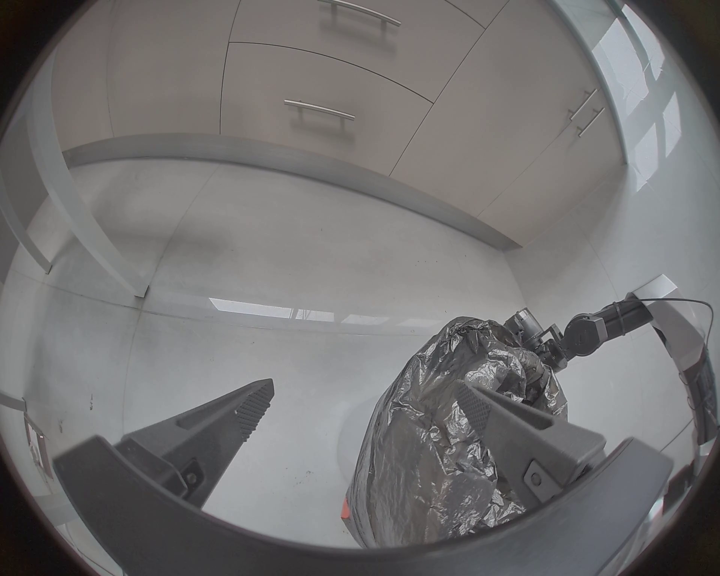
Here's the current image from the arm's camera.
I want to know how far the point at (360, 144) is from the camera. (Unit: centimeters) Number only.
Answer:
40.7
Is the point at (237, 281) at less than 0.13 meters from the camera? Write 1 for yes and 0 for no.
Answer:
0
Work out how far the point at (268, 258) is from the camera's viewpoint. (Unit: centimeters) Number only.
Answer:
36.2
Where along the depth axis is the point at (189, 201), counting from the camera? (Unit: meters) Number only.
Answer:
0.340
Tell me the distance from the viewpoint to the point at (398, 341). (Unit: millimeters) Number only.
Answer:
393
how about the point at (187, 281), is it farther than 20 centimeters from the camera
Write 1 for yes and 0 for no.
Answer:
1
